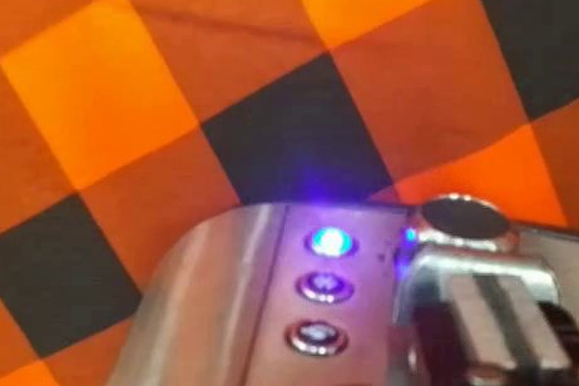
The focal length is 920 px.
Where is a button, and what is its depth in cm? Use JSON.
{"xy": [330, 241], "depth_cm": 22.0}
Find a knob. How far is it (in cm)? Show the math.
Location: (464, 219)
Endpoints: (408, 222), (512, 223)
Span in pixels = sqrt((512 - 408)^2 + (223 - 222)^2) = 104 px
Real span: about 2.2 cm
Depth = focal length * real span / span in pixels = 920 * 2.2 / 104 = 19.5 cm
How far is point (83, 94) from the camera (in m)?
0.250
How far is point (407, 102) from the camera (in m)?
0.241
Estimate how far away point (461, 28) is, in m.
0.232
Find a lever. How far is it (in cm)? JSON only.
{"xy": [489, 263], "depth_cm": 17.5}
